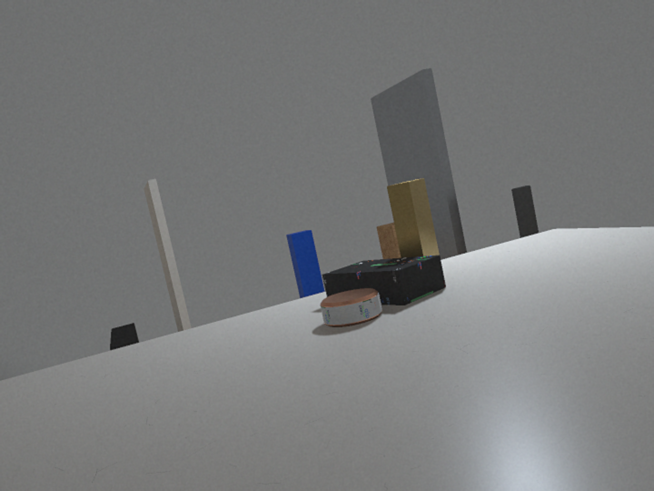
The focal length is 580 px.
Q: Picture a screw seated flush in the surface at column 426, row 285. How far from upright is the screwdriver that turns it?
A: About 90°.
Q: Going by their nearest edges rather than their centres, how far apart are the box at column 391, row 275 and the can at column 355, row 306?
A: About 3 centimetres.
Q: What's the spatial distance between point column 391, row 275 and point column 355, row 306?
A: About 10 centimetres.
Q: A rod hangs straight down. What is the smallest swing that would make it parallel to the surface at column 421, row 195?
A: About 0°.
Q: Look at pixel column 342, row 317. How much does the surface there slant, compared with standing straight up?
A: About 0°.
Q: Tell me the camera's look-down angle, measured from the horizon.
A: About 5°.
